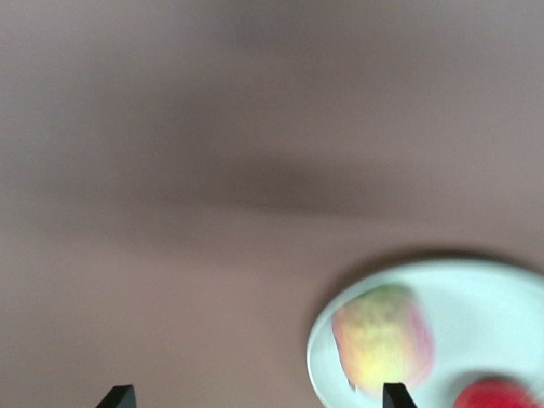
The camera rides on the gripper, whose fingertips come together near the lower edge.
Prompt: What's the forward offset of the plate at [528, 318] from the fingertips along the tool axis (mm)? No need to be exact. Reply in plain English.
Response: 149mm in the pointing direction.

Prompt: How far to the side of the end effector does the plate at [528, 318] lie (mm)? No need to be exact. Reply in plain English.
Response: Should be 196mm to the right.

